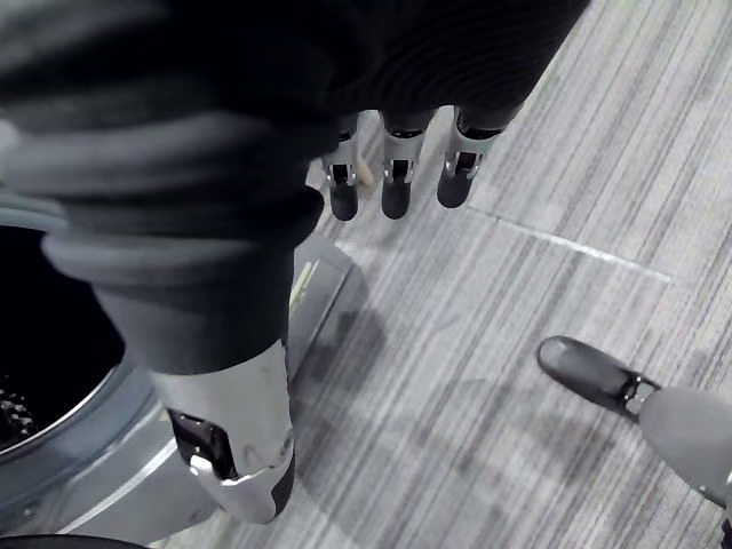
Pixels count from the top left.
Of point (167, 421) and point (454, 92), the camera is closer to point (454, 92).
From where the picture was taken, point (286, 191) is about 56 millimeters away.
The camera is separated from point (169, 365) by 53 millimeters.
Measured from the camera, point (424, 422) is 560 millimeters away.
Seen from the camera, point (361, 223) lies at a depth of 703 millimeters.
